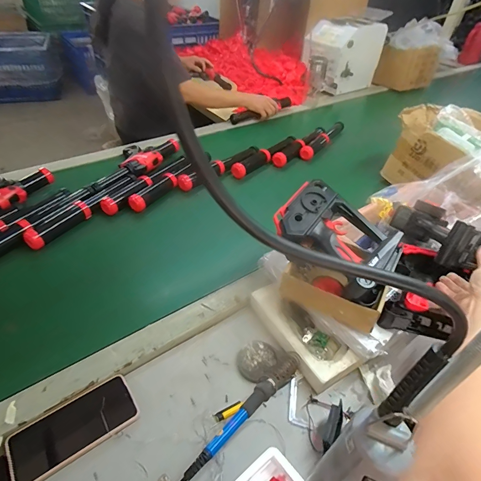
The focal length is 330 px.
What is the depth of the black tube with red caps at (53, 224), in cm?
72.9
